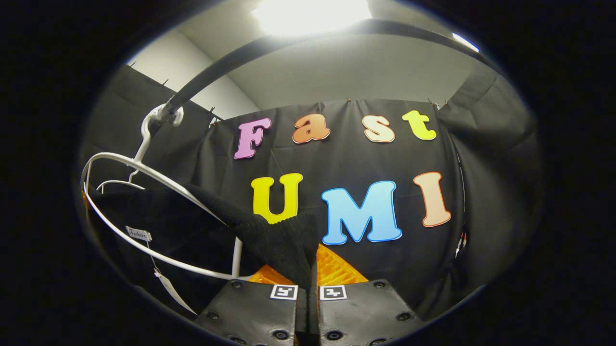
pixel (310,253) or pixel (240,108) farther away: pixel (240,108)
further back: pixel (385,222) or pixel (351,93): pixel (351,93)
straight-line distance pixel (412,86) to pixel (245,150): 246.2 cm
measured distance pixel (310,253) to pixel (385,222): 56.6 cm
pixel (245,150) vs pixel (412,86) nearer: pixel (245,150)
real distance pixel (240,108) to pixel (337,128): 187.5 cm
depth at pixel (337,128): 82.6 cm
